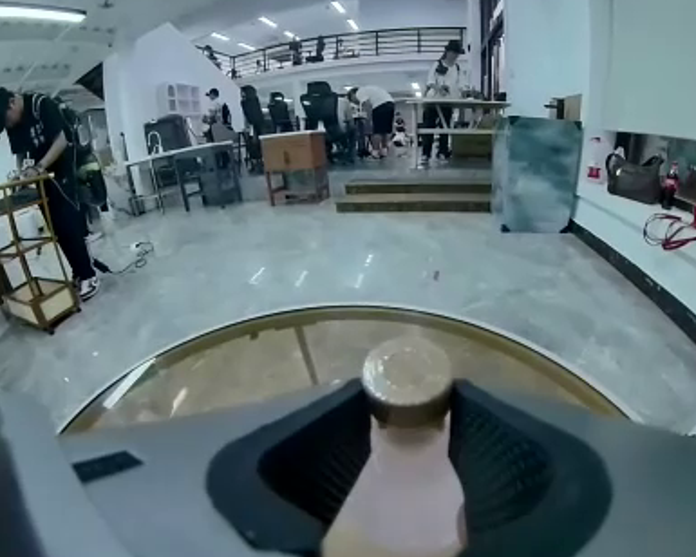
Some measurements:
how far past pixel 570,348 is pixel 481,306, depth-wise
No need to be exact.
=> 0.3 metres
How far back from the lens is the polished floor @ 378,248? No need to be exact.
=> 1.7 metres
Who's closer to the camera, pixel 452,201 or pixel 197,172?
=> Pixel 452,201
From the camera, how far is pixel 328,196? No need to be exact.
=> 3.1 metres
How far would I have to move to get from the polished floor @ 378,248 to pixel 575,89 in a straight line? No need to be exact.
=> 1.8 metres
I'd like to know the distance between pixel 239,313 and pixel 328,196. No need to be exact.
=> 2.1 metres
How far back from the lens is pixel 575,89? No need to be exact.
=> 1.2 metres
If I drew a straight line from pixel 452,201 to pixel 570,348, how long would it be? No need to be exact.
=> 1.7 metres
